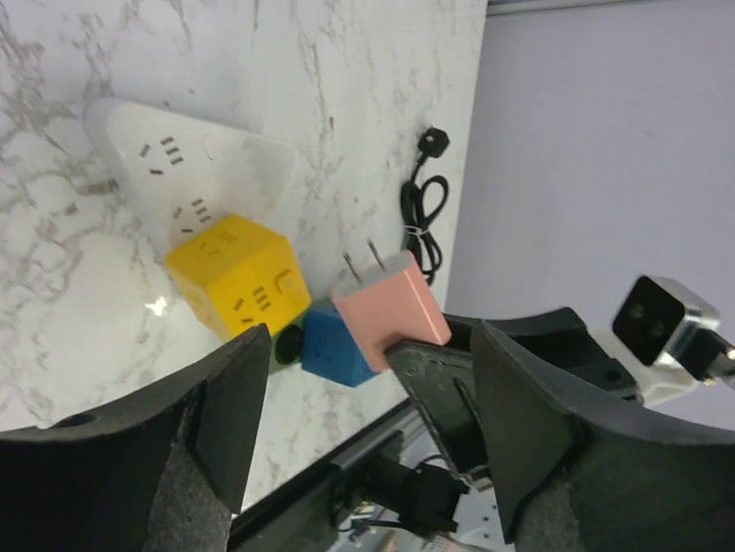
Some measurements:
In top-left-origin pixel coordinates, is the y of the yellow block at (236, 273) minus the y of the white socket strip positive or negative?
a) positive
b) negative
a
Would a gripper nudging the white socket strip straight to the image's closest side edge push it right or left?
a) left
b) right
a
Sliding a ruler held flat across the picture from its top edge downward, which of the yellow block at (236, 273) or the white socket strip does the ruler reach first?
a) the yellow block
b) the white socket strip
b
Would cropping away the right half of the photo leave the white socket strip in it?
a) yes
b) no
a
